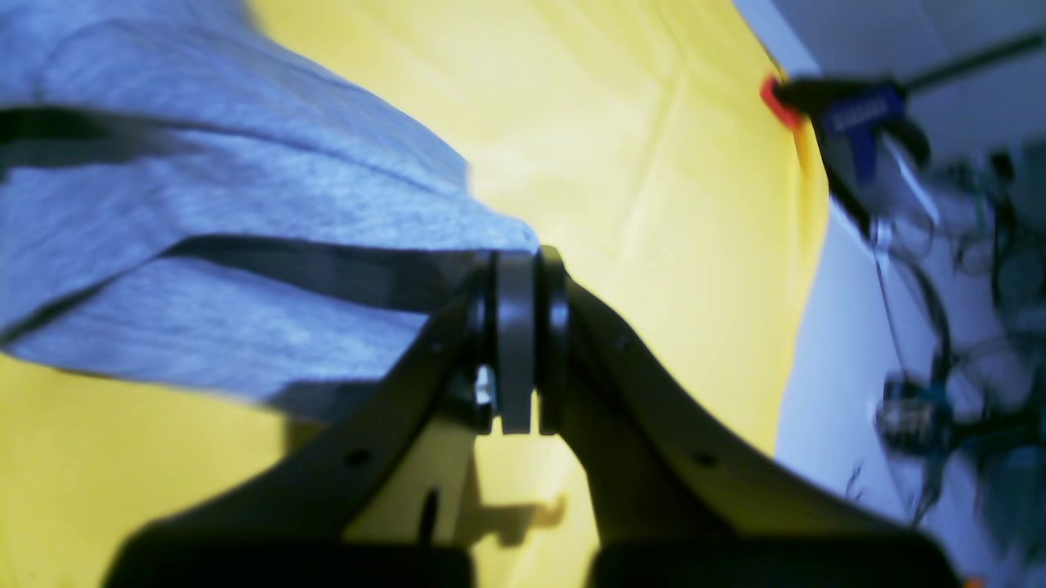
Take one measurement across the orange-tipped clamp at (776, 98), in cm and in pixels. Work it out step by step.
Real span ≈ 5.5 cm
Endpoints: (764, 81), (796, 127)
Span in pixels = √((796 - 764)² + (127 - 81)²) = 56 px
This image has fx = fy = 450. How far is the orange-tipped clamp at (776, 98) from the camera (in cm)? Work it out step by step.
Distance = focal length × real span / span in pixels = 450 × 5.5 / 56 = 44.2 cm
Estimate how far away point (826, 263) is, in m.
0.450
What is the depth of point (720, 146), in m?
0.374
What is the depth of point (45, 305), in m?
0.138
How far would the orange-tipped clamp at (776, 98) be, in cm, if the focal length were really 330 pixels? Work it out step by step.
Distance = focal length × real span / span in pixels = 330 × 5.5 / 56 = 32.4 cm
